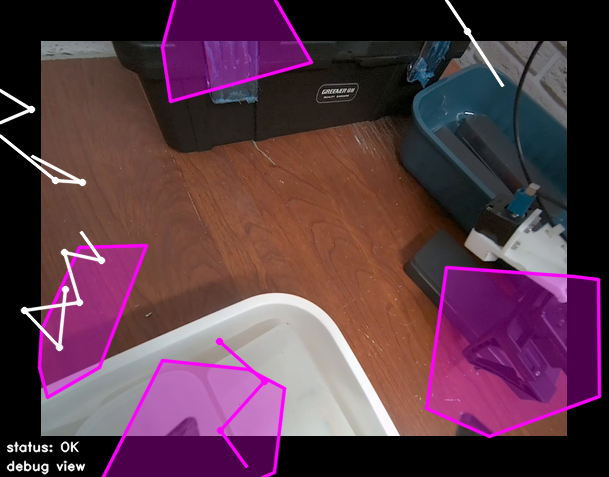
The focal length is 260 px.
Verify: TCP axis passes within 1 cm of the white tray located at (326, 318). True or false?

False

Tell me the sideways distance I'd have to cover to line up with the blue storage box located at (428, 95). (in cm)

13.0 to the right

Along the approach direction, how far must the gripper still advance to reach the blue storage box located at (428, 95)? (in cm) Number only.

34.7

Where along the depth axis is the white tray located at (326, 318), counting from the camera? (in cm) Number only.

19.6

